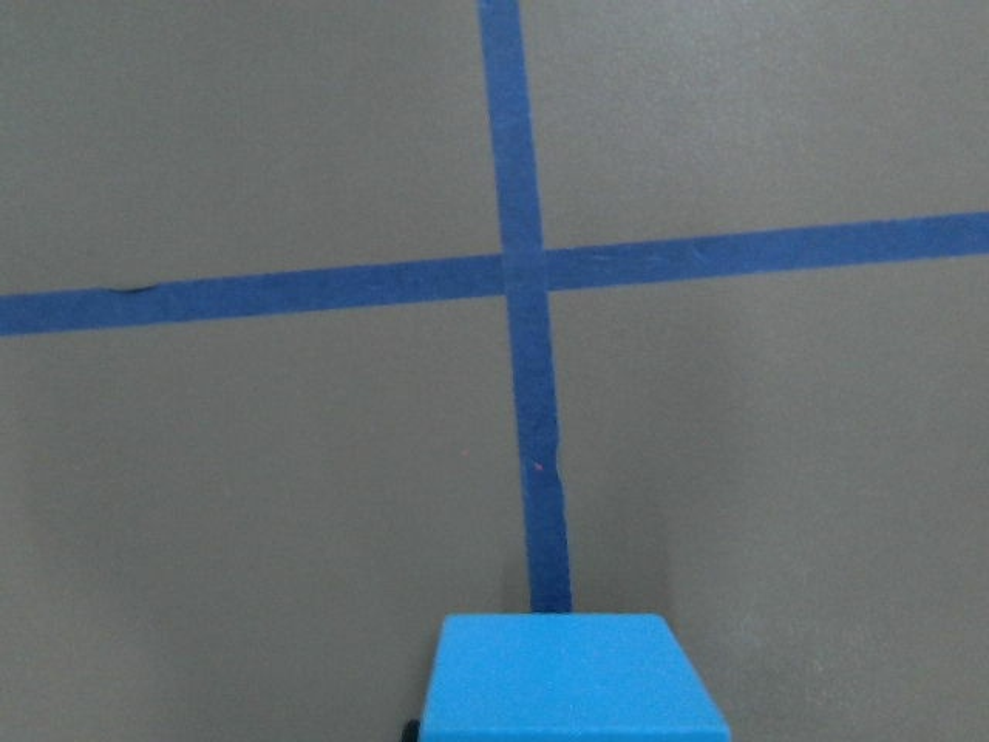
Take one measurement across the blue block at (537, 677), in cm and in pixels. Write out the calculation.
Physical span ≈ 4.6 cm
Opposite edges: (431, 677), (697, 677)
Apparent span = 697 - 431 = 266 px
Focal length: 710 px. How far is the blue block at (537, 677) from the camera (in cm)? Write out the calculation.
Depth = focal length × physical span / apparent span = 710 × 4.6 / 266 = 12.3 cm
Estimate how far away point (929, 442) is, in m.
0.170
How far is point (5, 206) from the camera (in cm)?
17.7
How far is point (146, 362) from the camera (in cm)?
17.6
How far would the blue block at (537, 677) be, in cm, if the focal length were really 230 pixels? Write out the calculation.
Depth = focal length × physical span / apparent span = 230 × 4.6 / 266 = 4.0 cm
